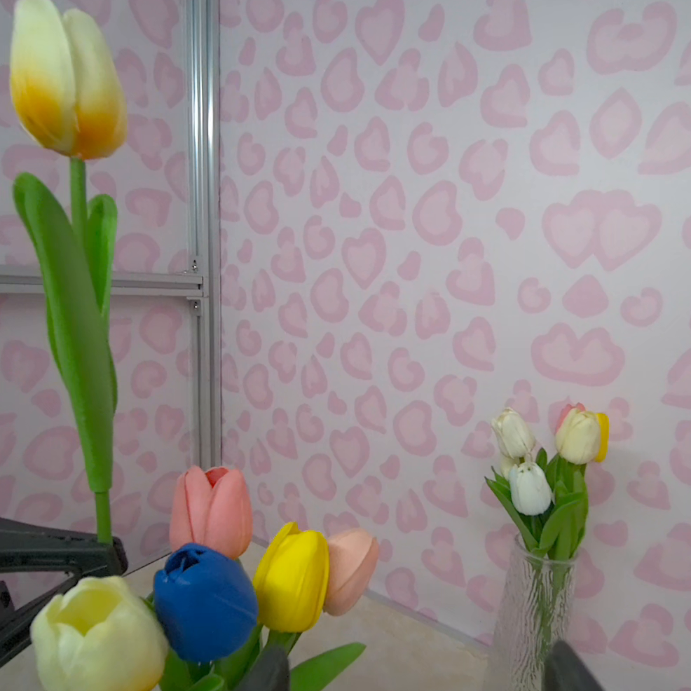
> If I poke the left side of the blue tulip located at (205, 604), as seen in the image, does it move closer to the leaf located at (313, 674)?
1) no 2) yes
2)
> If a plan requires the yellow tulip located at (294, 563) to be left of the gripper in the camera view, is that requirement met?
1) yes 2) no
1)
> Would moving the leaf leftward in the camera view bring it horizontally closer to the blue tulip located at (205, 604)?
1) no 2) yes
2)
